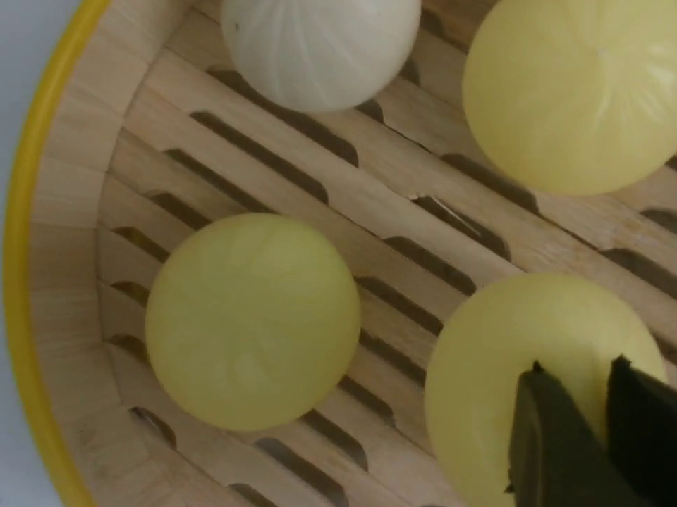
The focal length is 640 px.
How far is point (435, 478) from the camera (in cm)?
17.7
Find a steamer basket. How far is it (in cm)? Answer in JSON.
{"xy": [15, 233], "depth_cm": 16.3}
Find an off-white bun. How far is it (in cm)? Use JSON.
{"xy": [321, 48], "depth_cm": 16.0}
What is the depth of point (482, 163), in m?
0.178
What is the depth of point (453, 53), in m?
0.181
